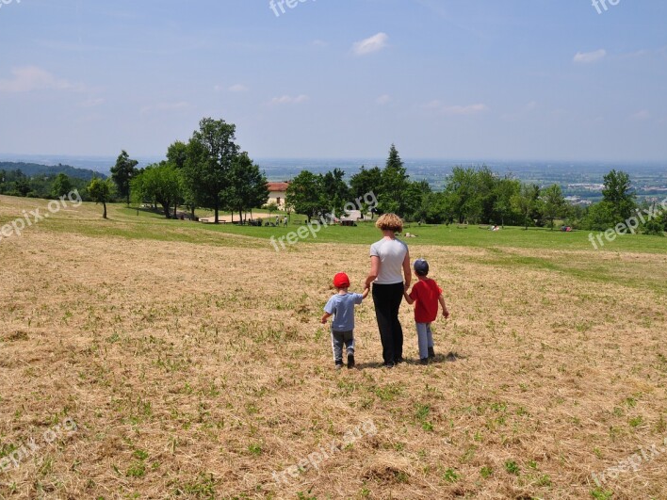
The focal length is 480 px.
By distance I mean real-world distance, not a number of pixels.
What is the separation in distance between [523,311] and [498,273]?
7.78 m

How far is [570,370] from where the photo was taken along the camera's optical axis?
346 inches

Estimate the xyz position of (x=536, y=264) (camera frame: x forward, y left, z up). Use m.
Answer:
(25.43, -10.82, -0.76)

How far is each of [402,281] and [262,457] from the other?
12.3ft

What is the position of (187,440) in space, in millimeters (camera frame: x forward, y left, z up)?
(6103, 1820, -2383)

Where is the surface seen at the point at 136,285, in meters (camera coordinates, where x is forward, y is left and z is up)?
(15.86, 6.40, -1.16)

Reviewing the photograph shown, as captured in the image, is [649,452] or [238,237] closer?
[649,452]

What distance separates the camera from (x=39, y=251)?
864 inches

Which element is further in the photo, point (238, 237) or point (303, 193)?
point (303, 193)

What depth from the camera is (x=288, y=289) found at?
16.3 meters

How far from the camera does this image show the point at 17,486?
16.8ft

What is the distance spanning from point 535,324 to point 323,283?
7.74 m

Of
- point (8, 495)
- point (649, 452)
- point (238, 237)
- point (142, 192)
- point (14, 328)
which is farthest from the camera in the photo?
point (142, 192)

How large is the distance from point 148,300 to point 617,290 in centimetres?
1603

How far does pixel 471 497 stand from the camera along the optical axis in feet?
16.5

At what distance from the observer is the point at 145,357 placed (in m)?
9.08

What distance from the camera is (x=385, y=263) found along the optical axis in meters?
7.97

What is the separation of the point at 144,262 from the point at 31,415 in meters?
15.3

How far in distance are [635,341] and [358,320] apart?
646 cm

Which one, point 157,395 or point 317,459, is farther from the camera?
point 157,395

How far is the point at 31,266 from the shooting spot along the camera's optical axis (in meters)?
18.3

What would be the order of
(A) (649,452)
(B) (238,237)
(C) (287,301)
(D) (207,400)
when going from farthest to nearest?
(B) (238,237) > (C) (287,301) > (D) (207,400) > (A) (649,452)

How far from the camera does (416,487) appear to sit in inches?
204
